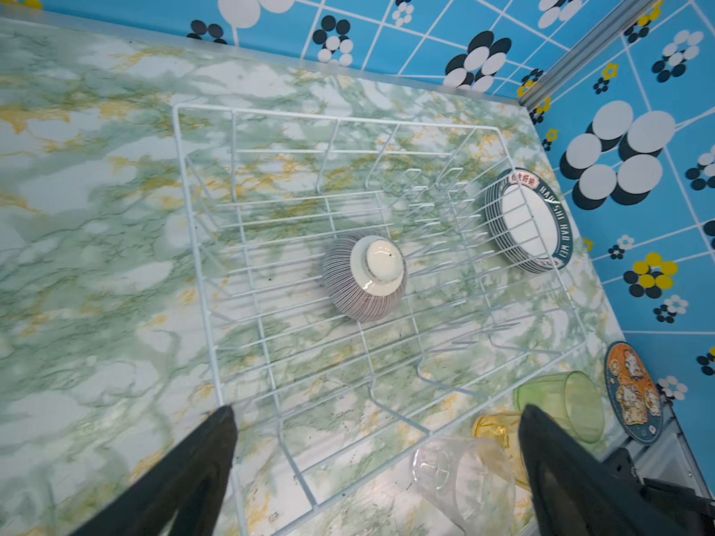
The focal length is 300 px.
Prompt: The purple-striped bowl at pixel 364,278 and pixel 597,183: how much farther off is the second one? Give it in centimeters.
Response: Approx. 33 centimetres

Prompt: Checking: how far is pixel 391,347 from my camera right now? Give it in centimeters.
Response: Approx. 41 centimetres

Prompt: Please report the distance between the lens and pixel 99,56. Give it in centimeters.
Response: Approx. 37 centimetres

